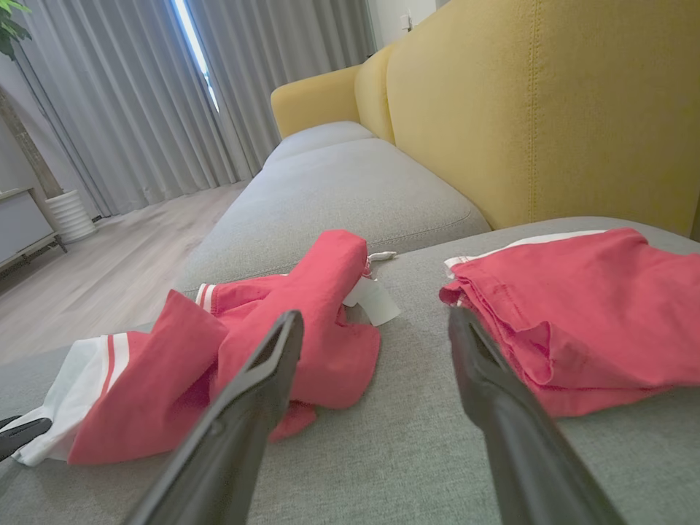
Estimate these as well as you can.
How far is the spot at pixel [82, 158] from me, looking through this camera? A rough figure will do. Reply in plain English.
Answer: I'd say 11 ft.
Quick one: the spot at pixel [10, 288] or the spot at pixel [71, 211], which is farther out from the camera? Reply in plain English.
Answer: The spot at pixel [71, 211] is more distant.
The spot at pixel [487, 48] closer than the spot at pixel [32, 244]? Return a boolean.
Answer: true
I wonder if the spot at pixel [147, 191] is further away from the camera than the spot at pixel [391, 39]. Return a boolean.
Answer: true
